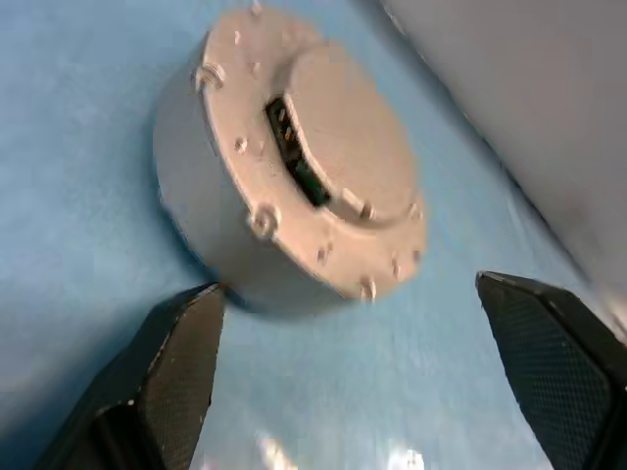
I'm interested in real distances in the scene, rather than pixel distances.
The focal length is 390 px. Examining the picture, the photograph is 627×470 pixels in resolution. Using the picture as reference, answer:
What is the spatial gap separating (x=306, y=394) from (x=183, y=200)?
7.1cm

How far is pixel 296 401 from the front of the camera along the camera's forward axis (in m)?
0.118

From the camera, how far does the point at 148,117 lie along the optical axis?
118 mm

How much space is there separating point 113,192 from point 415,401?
13.9 centimetres

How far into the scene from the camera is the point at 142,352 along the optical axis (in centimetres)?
6.5

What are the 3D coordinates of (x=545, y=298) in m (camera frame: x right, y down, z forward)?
(0.045, 0.012, 0.075)

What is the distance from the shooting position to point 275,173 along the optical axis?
94mm

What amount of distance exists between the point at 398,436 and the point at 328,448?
0.039 metres

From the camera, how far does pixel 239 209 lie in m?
0.086

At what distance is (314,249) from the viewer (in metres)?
0.094

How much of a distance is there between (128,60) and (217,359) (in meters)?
0.097

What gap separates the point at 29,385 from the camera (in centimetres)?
7.6

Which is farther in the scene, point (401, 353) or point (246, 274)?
point (401, 353)

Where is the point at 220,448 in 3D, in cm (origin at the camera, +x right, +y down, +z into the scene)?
(-2.3, 5.3, 9.5)

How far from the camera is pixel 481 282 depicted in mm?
102

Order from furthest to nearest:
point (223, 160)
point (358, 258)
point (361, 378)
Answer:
1. point (361, 378)
2. point (358, 258)
3. point (223, 160)

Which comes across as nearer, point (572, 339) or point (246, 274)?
point (572, 339)

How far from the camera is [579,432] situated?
0.065 meters

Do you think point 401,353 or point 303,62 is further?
point 401,353

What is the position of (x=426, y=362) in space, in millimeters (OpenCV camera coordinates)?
(51, 57, 176)

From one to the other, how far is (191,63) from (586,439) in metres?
0.114

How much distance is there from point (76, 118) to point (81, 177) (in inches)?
0.70

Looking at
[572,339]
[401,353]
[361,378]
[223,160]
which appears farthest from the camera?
[401,353]
